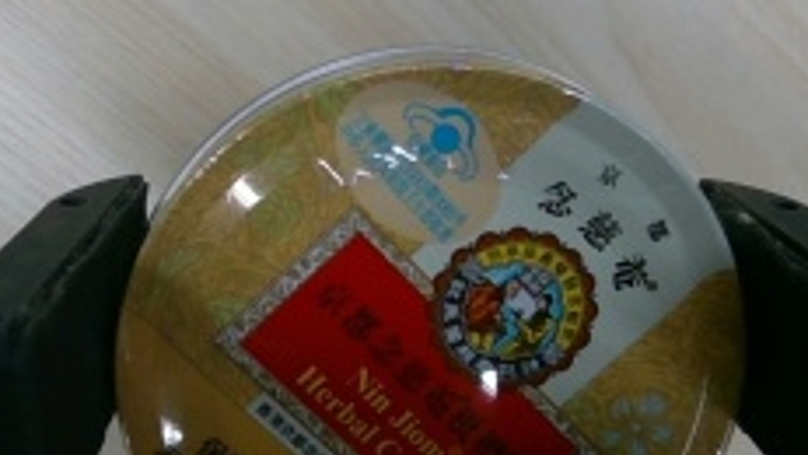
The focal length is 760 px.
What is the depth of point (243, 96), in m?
0.15
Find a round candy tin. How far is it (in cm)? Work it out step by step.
Position in the image: (431, 344)
Opposite edges: (124, 323), (739, 323)
Size in pixels = 739 - 124 = 615 px
Physical size ~ 6.0 cm
Distance from the camera = focal length * physical size / size in pixels = 760 * 6.0 / 615 = 7.4 cm
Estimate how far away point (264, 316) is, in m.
0.07
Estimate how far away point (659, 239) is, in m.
0.07
